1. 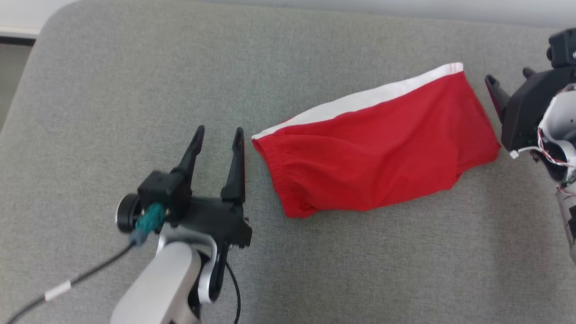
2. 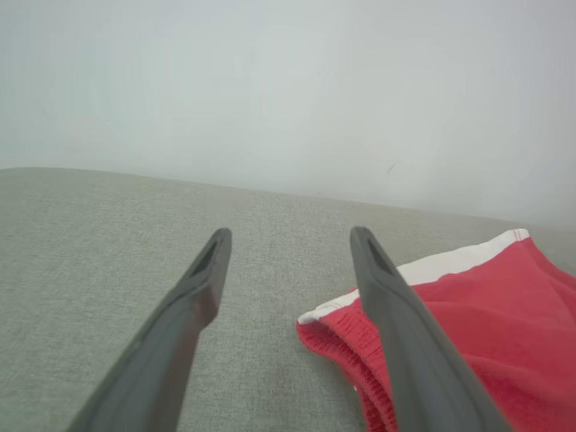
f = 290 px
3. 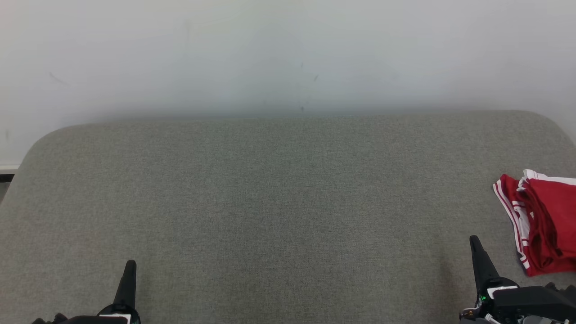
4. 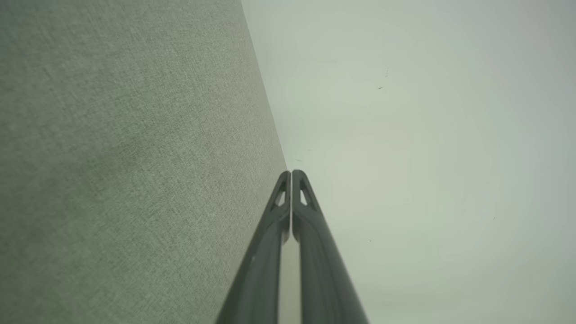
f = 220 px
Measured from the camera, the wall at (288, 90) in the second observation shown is 0.443 m away.
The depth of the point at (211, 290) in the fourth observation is 0.205 m.
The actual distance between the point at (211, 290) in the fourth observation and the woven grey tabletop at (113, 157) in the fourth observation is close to 0.146 m.
